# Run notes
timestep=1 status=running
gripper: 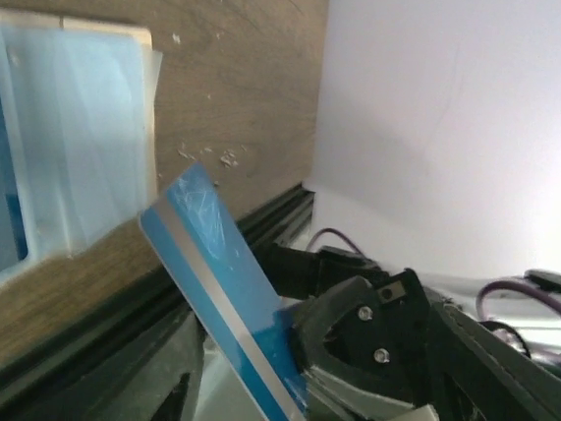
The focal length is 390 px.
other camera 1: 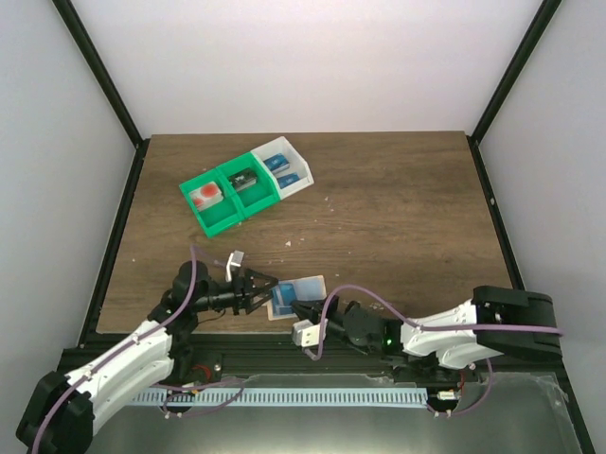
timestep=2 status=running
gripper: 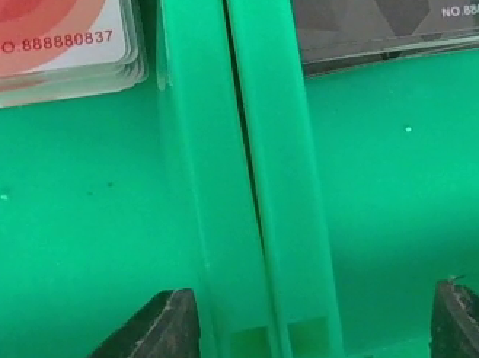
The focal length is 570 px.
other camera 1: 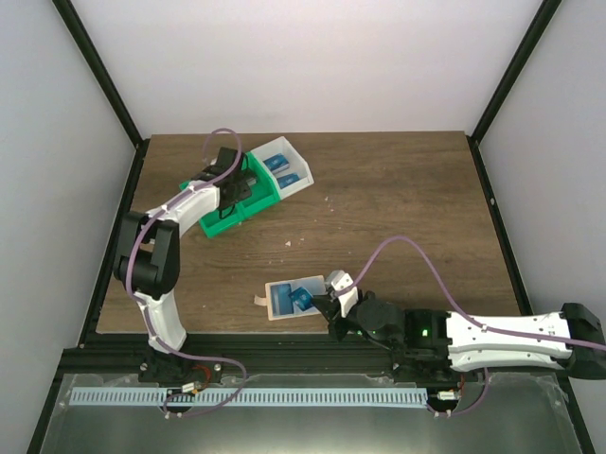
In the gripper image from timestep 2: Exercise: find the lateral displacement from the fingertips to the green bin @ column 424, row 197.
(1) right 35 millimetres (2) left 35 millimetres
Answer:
1
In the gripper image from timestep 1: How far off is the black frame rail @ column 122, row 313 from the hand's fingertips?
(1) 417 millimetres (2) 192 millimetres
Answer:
2
